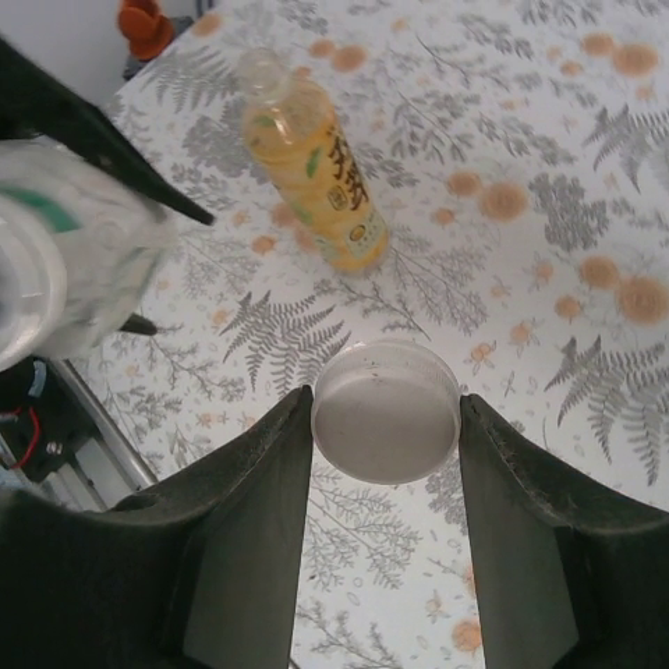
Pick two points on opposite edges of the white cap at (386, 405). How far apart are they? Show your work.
Physical size ≈ 4.0 cm
Edges: (386, 340), (386, 484)
Size in pixels = 484 - 340 = 144 px
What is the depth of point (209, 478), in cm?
8.6
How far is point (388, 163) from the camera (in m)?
0.533
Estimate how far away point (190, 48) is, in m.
0.673
